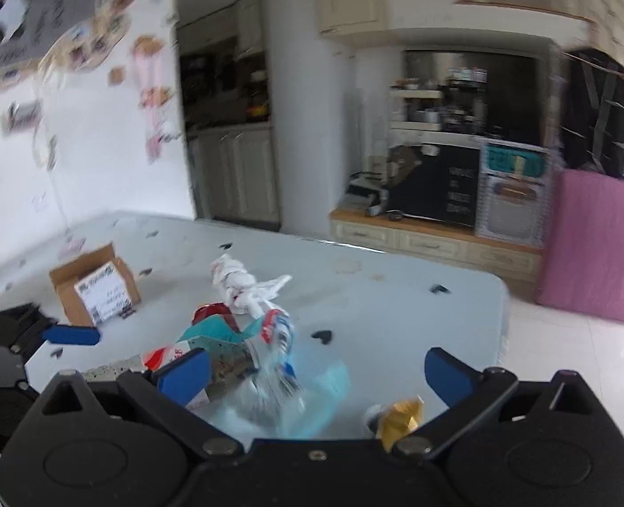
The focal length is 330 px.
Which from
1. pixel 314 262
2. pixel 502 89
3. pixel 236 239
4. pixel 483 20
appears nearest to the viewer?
pixel 314 262

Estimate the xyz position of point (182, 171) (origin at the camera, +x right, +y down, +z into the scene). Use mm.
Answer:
(-544, -349, 1302)

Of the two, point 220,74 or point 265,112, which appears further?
point 220,74

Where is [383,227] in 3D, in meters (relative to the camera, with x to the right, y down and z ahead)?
(0.453, -0.165, 2.086)

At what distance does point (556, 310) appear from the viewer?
4.684 ft

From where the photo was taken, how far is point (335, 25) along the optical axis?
5.467ft

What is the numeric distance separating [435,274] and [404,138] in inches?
63.63

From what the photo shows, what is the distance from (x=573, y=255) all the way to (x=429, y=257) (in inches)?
35.72

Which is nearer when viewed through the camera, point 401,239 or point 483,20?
point 483,20

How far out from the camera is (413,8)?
1.39 m

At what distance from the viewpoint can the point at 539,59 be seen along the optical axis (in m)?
1.44

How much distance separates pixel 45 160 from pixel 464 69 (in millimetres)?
1987

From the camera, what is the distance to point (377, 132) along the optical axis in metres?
2.30

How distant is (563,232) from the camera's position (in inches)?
50.94

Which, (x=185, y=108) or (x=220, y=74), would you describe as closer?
(x=220, y=74)

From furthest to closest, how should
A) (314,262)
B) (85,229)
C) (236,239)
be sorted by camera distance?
(85,229), (236,239), (314,262)

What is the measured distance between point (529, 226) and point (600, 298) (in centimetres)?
58.8

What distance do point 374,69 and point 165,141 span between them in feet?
5.36

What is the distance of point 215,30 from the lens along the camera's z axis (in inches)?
86.23

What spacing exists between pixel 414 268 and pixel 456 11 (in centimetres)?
162.1

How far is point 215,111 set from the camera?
9.716 feet

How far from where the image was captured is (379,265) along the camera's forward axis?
0.52m

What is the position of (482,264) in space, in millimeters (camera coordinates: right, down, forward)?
(1023, 60, 1821)
